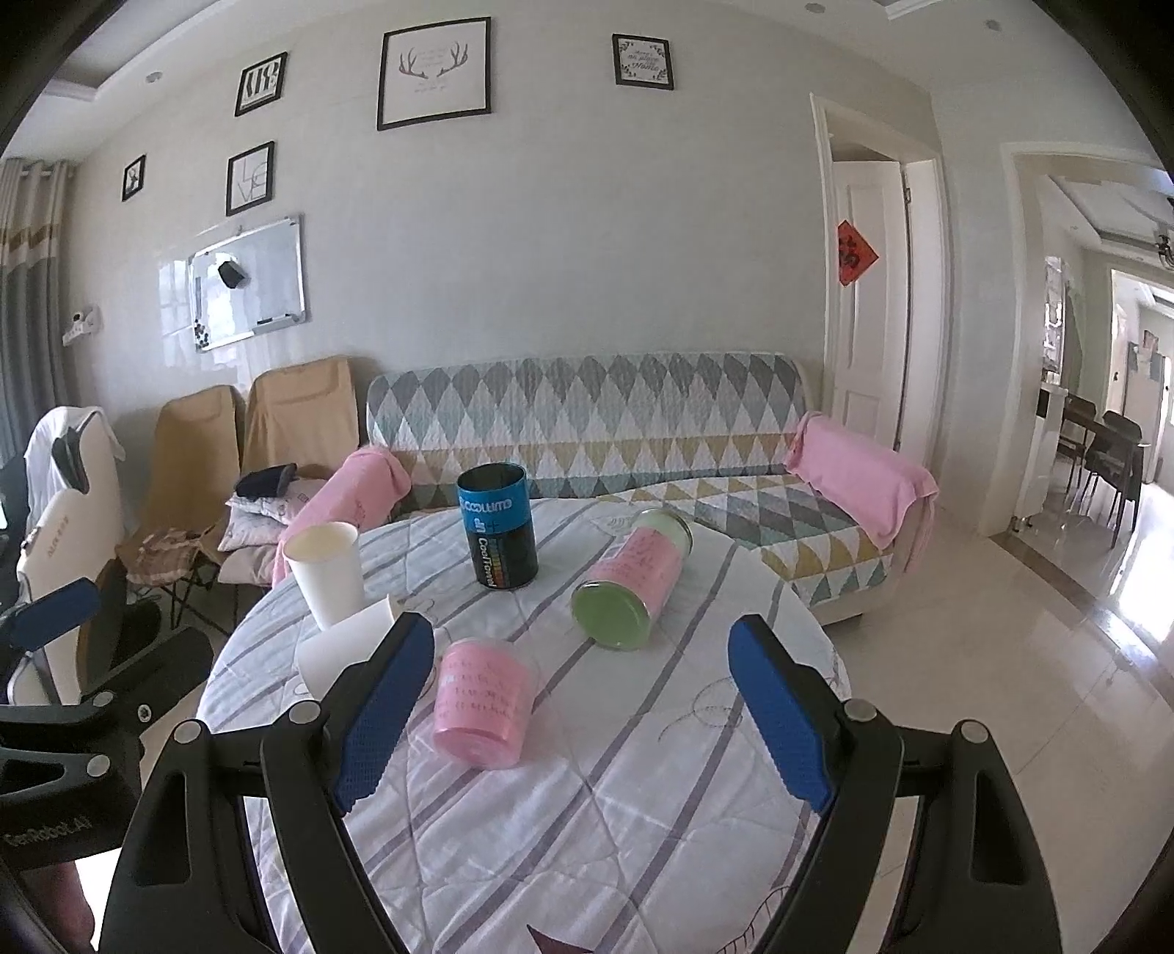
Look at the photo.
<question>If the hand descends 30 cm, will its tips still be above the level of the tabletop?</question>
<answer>No.</answer>
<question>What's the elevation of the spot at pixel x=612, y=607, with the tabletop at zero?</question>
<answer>Its height is 3.9 cm.</answer>
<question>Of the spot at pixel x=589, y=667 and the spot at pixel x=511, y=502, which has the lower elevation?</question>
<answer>The spot at pixel x=589, y=667 is lower.</answer>
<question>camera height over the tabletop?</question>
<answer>The camera is at 24.8 cm.</answer>
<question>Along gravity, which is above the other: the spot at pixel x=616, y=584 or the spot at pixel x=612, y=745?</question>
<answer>It's the spot at pixel x=616, y=584.</answer>
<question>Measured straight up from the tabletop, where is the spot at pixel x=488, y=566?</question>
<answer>Its height is 2.6 cm.</answer>
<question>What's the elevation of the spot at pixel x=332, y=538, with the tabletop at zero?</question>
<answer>Its height is 7.5 cm.</answer>
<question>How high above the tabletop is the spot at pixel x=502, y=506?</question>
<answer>It's 8.7 cm up.</answer>
